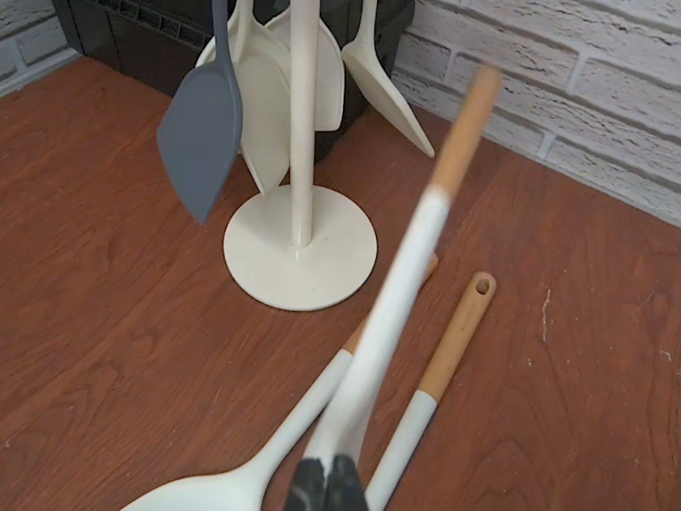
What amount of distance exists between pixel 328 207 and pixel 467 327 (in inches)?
6.67

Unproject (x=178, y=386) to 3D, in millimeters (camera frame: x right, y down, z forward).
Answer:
(-120, 88, 391)

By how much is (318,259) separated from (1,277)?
0.266 meters

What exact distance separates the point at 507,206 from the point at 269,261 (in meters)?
0.252

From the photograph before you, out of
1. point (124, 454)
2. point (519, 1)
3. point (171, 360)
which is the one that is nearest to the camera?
point (124, 454)

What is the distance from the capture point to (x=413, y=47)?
1.907 feet

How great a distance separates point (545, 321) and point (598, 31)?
0.842 ft

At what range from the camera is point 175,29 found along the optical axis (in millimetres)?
514

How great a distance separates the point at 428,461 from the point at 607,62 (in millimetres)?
376

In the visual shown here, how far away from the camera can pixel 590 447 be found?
0.395 m

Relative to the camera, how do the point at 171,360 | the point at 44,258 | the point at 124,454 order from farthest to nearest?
the point at 44,258
the point at 171,360
the point at 124,454

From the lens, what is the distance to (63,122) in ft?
1.809

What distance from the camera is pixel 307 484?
8.9 centimetres

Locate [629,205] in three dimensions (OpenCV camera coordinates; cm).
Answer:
(30.6, -5.2, 55.8)

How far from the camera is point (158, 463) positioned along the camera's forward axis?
35.9cm

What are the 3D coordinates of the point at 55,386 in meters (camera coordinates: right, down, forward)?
(-0.207, 0.087, 0.384)

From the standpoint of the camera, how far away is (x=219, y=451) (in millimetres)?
367

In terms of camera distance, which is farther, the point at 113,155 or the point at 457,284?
the point at 113,155

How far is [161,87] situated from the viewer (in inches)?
23.35

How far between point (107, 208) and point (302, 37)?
0.280 meters

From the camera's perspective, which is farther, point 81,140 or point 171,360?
point 81,140

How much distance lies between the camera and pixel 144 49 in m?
0.567
